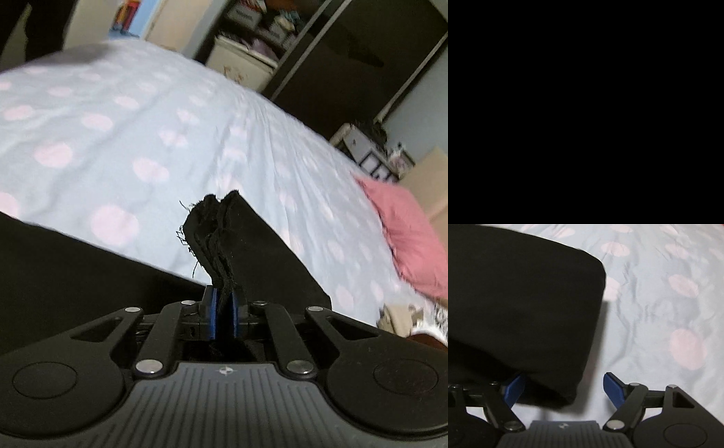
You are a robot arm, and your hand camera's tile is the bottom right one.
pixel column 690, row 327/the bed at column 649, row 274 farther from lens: the bed at column 649, row 274
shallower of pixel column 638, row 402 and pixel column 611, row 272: pixel column 638, row 402
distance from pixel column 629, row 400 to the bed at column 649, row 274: 10 inches
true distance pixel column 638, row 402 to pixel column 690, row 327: 8 inches
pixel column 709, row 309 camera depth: 9 inches
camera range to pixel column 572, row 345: 6 inches
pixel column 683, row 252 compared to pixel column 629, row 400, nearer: pixel column 629, row 400
